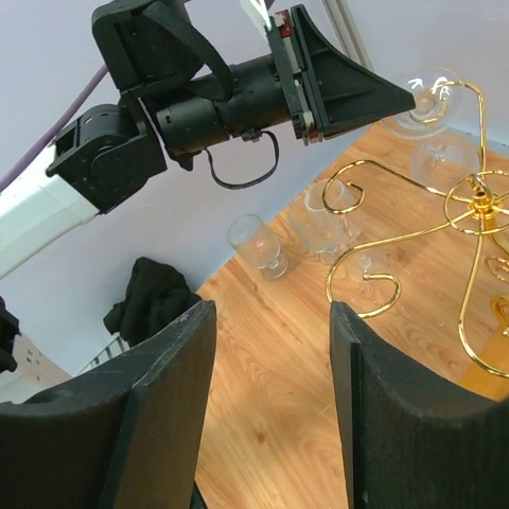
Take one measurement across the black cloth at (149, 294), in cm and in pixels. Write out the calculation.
Physical size ≈ 16.5 cm
Endpoints: (107, 329), (177, 273)
Size in the image = √((177 - 107)² + (329 - 273)²) = 90 px
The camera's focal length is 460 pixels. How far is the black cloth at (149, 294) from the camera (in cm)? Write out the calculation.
Depth = focal length × physical size / size in the image = 460 × 16.5 / 90 = 84.3 cm
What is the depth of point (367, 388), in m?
0.08
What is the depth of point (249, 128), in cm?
37.3
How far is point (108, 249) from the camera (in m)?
0.84
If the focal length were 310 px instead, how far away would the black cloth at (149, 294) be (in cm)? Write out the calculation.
Depth = focal length × physical size / size in the image = 310 × 16.5 / 90 = 56.8 cm
